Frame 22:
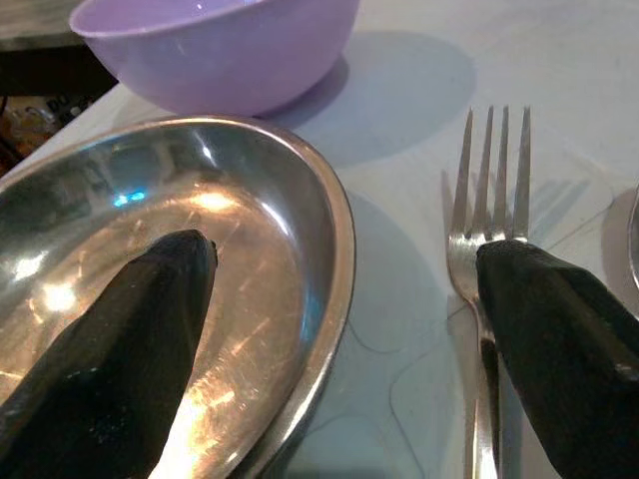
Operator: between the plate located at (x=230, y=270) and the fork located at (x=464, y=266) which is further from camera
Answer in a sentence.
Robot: The plate is farther.
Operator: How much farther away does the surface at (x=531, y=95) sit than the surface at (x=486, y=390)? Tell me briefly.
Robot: About 8.4 cm further away.
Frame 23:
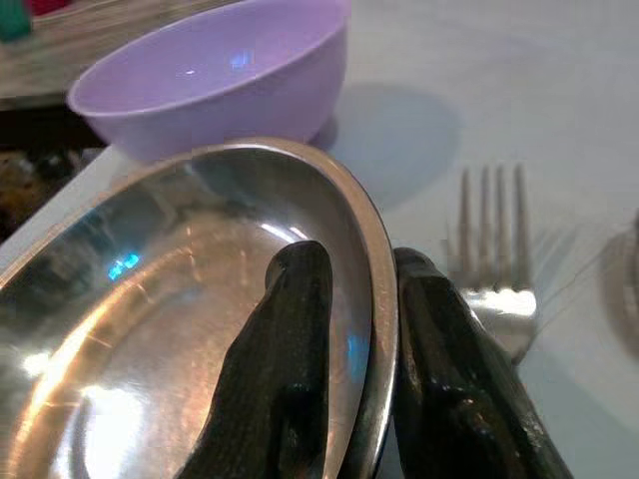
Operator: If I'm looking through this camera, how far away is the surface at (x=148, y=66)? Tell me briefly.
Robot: Looks like 23.1 cm.
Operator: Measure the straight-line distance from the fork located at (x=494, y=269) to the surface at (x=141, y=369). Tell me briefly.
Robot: Looks like 12.9 cm.
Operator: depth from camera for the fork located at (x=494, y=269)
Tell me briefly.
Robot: Close to 14.0 cm.
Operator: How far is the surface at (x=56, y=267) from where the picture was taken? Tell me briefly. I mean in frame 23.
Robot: Roughly 15.5 cm from the viewpoint.
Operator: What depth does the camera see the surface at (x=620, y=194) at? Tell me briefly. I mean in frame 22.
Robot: 13.6 cm, roughly.
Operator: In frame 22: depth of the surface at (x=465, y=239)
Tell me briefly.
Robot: Approximately 13.4 cm.
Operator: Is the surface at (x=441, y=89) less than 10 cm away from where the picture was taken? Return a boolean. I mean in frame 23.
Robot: False
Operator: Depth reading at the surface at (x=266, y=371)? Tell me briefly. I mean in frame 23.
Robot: Estimated at 6.0 cm.
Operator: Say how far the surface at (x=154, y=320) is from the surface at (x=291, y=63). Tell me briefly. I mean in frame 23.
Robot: About 10.9 cm apart.
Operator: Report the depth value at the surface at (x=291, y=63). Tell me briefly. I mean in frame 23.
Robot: Estimated at 14.3 cm.
